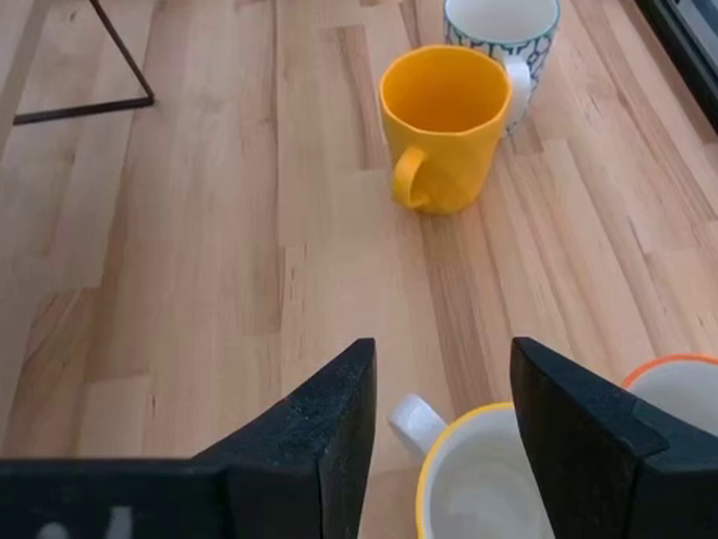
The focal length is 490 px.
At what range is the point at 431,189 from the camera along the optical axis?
0.35 metres

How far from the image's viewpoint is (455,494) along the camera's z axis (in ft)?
0.75

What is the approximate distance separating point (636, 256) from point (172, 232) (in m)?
0.37

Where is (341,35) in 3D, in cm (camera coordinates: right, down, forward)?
(-1.7, -25.0, 51.9)

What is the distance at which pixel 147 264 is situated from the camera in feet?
1.31

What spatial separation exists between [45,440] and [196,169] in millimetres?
236

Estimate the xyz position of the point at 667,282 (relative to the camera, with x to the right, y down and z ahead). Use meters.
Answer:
(0.233, 0.010, 0.341)

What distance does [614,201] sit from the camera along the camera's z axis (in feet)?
1.25

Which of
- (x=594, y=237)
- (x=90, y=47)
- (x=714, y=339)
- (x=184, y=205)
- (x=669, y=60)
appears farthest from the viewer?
(x=90, y=47)

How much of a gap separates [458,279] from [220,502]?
0.34 meters

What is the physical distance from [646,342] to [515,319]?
93 mm

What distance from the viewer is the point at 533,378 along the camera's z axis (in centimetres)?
8.8

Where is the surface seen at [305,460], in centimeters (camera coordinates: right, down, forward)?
(-0.6, 2.3, 5.8)

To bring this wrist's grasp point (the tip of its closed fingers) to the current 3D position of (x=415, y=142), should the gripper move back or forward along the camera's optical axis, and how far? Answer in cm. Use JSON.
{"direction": "forward", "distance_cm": 20.7}

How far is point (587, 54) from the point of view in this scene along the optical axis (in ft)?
1.55

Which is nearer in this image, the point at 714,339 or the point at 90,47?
the point at 714,339

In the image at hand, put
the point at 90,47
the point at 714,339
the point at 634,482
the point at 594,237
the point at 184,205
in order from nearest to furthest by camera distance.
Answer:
the point at 634,482, the point at 714,339, the point at 594,237, the point at 184,205, the point at 90,47

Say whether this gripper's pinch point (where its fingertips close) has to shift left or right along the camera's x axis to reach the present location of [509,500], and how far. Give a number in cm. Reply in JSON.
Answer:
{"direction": "right", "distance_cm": 6.0}

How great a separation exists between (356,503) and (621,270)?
33.6 centimetres

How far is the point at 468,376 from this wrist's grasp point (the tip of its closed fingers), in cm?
23.2

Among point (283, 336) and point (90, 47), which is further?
point (90, 47)

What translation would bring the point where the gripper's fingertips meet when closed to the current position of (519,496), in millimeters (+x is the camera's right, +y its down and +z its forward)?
(66, 104, 146)

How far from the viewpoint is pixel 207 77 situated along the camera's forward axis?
50.6cm

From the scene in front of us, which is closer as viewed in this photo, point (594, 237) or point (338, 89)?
point (594, 237)

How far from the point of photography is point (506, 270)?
361mm

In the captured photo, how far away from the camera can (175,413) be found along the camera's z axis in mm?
337

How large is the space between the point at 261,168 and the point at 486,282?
22.2 cm
